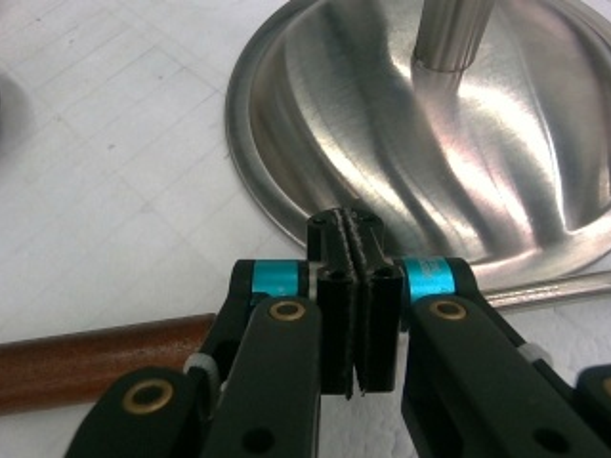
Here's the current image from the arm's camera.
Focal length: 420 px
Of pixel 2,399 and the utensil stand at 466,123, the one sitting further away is the utensil stand at 466,123.
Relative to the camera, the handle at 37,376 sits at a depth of 11 centimetres.
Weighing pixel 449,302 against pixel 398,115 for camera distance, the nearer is pixel 449,302.
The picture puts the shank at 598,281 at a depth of 11 centimetres.
